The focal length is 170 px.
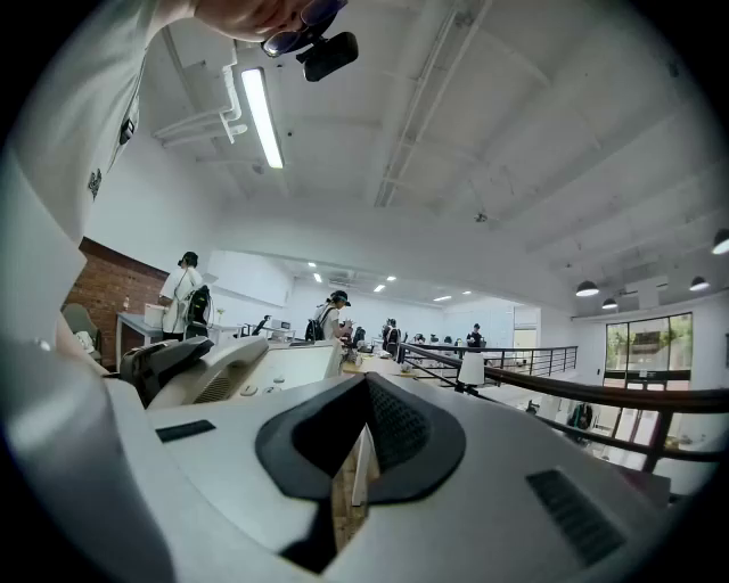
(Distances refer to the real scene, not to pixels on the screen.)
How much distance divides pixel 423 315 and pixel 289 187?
5460 mm

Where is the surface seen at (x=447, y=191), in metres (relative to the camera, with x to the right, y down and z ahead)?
(1.447, -1.745, 2.649)

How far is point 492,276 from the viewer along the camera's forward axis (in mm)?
3320

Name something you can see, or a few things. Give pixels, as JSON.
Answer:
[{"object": "telephone", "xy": [227, 370]}]

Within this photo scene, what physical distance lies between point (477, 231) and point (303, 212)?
3.68 m

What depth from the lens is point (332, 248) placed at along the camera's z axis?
2.89 meters

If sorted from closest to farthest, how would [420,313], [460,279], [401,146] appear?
[401,146]
[460,279]
[420,313]

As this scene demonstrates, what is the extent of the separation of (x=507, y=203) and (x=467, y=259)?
1.36 m

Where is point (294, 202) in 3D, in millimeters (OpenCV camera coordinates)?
(-1340, -1654, 2896)

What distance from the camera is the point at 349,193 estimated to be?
294.5cm

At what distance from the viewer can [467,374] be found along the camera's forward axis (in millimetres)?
865

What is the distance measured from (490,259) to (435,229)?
149.7cm

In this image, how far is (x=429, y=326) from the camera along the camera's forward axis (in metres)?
5.90

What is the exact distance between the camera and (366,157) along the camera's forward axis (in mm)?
2163

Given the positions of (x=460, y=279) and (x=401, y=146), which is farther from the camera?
(x=460, y=279)

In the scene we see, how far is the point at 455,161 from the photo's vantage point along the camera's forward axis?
6.592 ft

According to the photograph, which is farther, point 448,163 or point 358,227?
point 358,227

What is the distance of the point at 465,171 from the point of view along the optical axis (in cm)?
213.7
